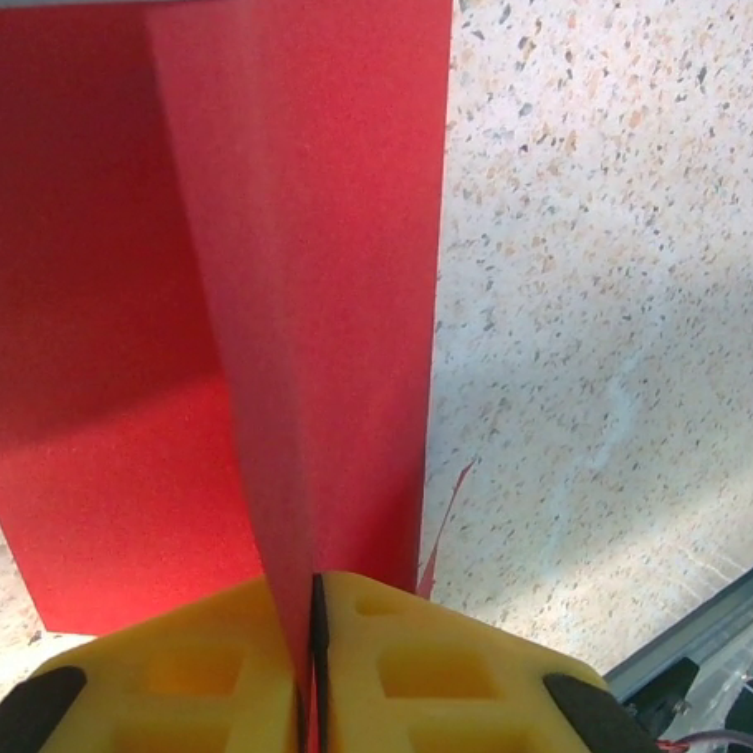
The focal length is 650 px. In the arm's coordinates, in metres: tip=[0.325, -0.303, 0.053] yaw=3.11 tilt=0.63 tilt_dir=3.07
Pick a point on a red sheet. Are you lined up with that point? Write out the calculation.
Red sheet: pixel (93, 179)
Spot straight below the gripper: (211, 487)
Offset right in the picture ≈ -0.012 m
Offset up in the picture ≈ 0.056 m
Picture right, in the arm's axes = (cos(yaw), sin(yaw)) = (cos(3.11), sin(3.11)) = (-1.000, 0.032)
Picture up, in the arm's axes = (-sin(yaw), cos(yaw)) = (-0.032, -1.000)
Move = offset right × picture right + offset up × picture up = -0.012 × (-1.000, 0.032) + 0.056 × (-0.032, -1.000) = (0.010, -0.056) m
New position = tip + move = (0.325, -0.303) + (0.010, -0.056) = (0.335, -0.359) m
Distance to move = √(0.010² + (-0.056)²) = 0.057 m
Lined up (within 0.02 m)? 0.057 ≥ 0.02, so no
